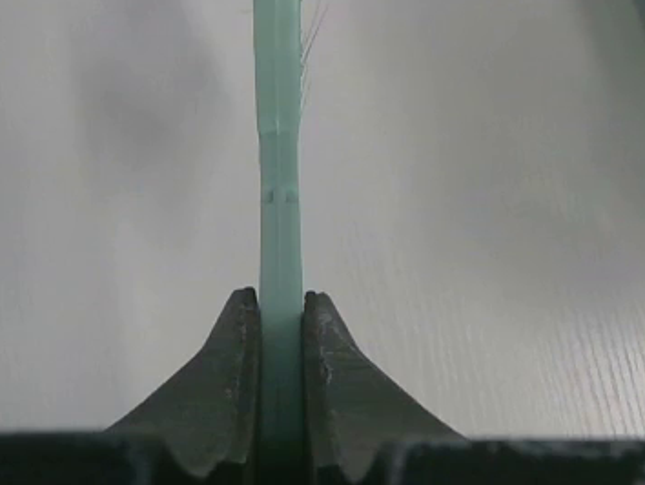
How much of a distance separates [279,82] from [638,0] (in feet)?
0.89

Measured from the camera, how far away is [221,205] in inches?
13.80

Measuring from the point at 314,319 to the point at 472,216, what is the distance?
0.760 ft

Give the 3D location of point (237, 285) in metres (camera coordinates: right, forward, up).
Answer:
(-0.042, 0.348, -0.021)

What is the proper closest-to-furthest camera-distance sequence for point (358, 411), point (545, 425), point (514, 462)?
point (514, 462), point (358, 411), point (545, 425)

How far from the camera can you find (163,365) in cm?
34.6

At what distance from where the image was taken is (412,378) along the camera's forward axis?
0.34 metres

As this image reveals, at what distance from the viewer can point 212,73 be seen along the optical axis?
0.35 m

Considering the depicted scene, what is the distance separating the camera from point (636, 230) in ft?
1.14

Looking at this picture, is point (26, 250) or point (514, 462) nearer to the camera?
point (514, 462)

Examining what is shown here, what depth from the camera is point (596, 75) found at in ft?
1.16

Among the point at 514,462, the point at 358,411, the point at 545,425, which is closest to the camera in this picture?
the point at 514,462

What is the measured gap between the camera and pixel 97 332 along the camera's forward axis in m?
0.35

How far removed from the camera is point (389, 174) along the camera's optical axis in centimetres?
35.1

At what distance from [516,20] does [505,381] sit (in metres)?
0.18

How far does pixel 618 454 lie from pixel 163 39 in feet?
1.16

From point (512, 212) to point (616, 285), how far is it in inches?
2.37

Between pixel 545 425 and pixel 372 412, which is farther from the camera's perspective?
pixel 545 425

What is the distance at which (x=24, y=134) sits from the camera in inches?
13.92

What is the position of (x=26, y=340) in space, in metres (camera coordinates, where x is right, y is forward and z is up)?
(-0.147, 0.347, -0.048)

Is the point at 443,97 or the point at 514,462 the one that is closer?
the point at 514,462

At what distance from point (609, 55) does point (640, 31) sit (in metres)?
0.02

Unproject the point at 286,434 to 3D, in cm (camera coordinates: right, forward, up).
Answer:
(-0.6, 12.5, -3.3)
